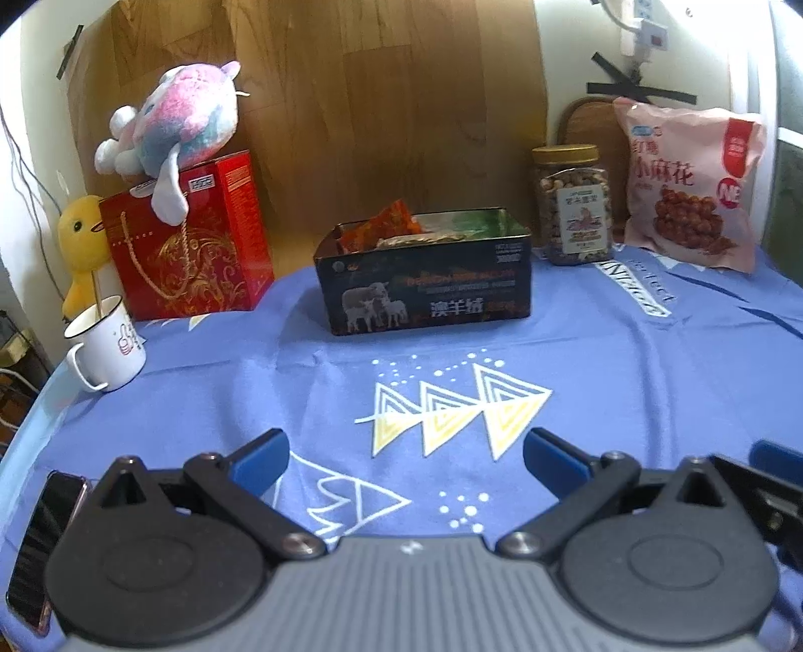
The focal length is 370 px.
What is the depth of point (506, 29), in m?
0.333
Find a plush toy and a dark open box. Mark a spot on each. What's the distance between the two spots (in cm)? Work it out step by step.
Plush toy: at (176, 131), depth ≈ 28.4 cm
Dark open box: at (427, 291), depth ≈ 33.0 cm
Gap in the image plane ≈ 31.3 cm
Depth gap = 33.0 - 28.4 = 4.6 cm
Straight-line distance = √(gap in the image plane² + depth gap²) = √(31.3² + 4.6²) = 31.6 cm
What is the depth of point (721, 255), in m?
0.356
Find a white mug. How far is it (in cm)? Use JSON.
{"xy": [106, 341], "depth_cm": 29.7}
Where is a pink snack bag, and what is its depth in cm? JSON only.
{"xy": [690, 186], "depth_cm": 34.3}
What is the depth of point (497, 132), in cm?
42.4
